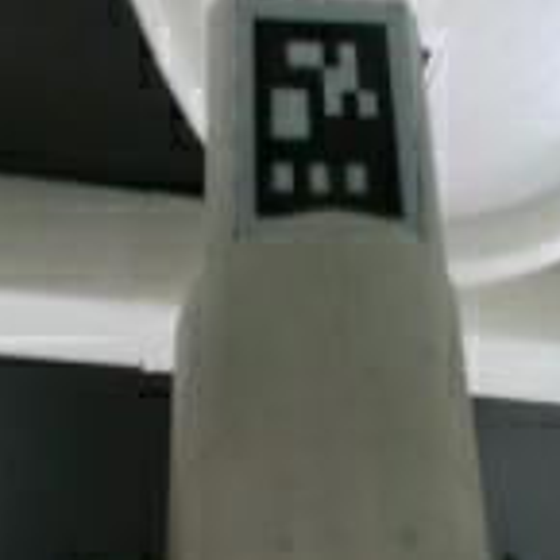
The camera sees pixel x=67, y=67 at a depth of 203 mm.
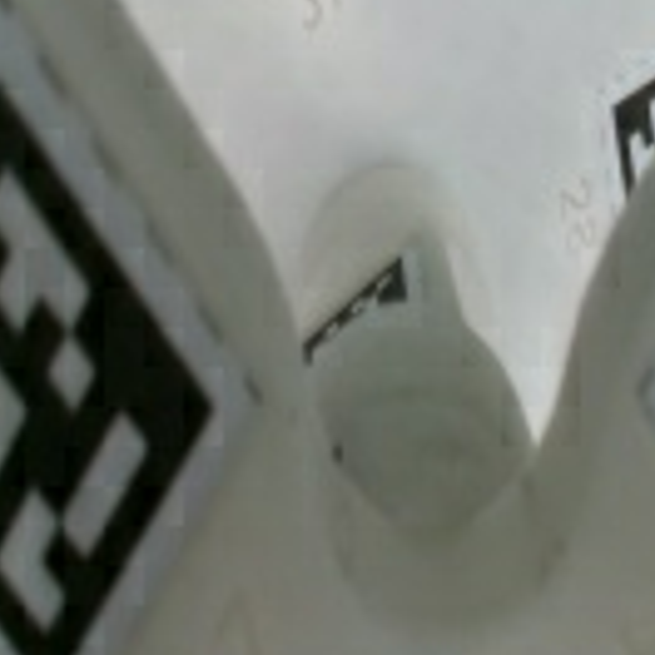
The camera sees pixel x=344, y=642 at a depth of 64 mm.
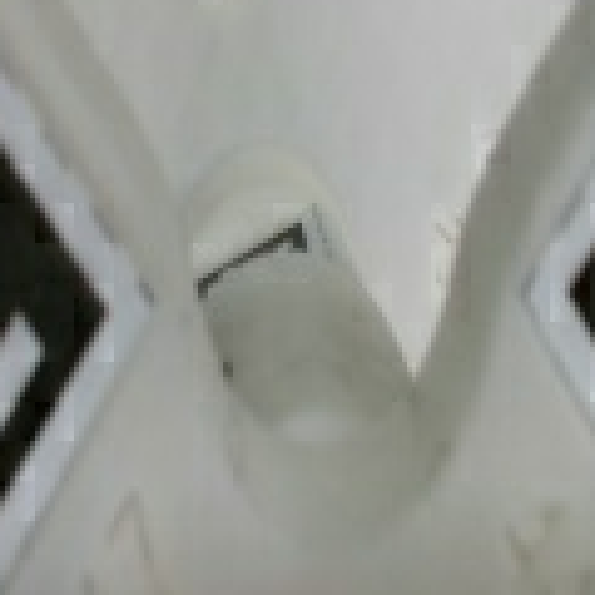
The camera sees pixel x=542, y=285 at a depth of 55 mm.
